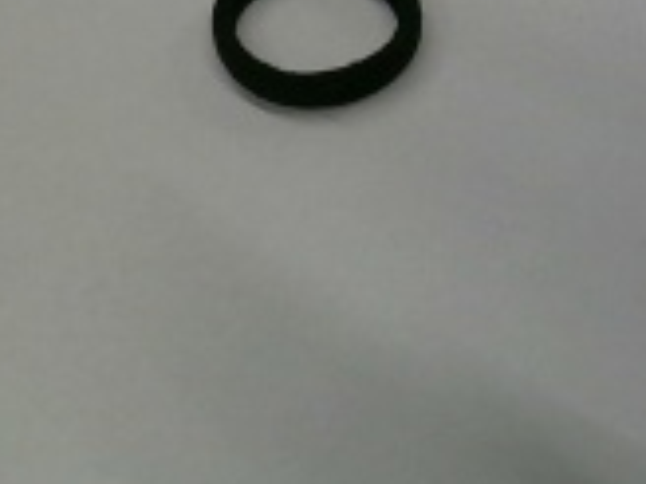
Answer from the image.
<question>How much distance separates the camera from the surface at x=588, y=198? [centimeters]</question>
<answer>16 cm</answer>
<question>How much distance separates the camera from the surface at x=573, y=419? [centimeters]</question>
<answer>14 cm</answer>
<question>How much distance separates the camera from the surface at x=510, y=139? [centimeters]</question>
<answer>17 cm</answer>
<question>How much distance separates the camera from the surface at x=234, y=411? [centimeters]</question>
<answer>14 cm</answer>
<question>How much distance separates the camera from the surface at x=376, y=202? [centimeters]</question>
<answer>16 cm</answer>
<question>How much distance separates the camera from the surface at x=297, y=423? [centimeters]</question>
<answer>14 cm</answer>
